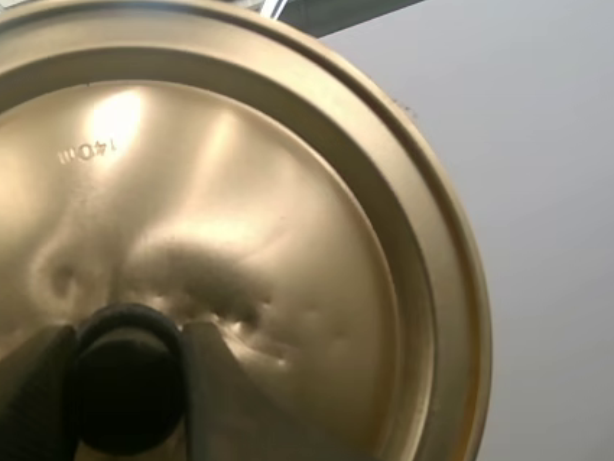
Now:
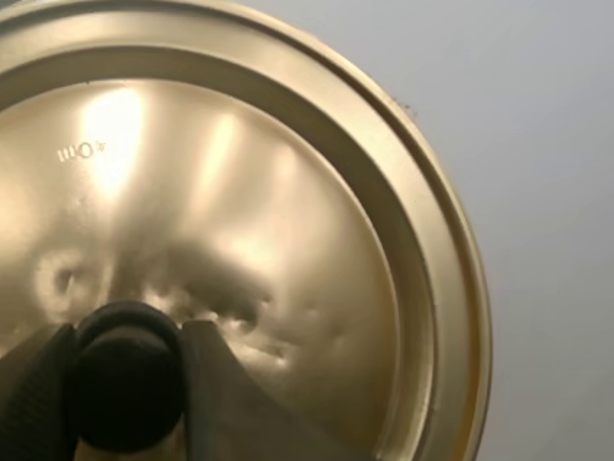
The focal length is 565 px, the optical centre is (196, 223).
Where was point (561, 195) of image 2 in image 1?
[531, 285]
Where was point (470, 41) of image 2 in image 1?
[444, 157]
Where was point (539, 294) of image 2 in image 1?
[519, 373]
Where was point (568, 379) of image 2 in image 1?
[554, 454]
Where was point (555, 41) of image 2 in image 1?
[514, 158]
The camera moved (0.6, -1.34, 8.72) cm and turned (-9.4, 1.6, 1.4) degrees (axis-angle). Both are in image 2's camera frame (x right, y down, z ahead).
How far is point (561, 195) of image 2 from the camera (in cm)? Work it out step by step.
Same point in image 1: (531, 285)
Lens distortion: small
With the camera's turn undone = (531, 285) rotated by (9.4, -1.6, -1.4) degrees = (509, 184)
Disparity in x = 509 - 561 = -52 px
Pixels from centre = 509 - 196 = 313 px
Depth = (focal length * move right - pixels from centre * move ahead) / disparity = (565 * 0.6 - 313 * 8.72) / (-52) = (339 - 2729.36) / (-52) = -2390.36 / (-52) = 46.0 cm
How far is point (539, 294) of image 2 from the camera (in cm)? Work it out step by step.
Same point in image 1: (519, 373)
Lens distortion: small
With the camera's turn undone = (519, 373) rotated by (9.4, -1.6, -1.4) degrees = (492, 268)
Disparity in x = 492 - 539 = -47 px
Pixels from centre = 492 - 196 = 296 px
Depth = (focal length * move right - pixels from centre * move ahead) / disparity = (565 * 0.6 - 296 * 8.72) / (-47) = (339 - 2581.12) / (-47) = -2242.12 / (-47) = 47.7 cm
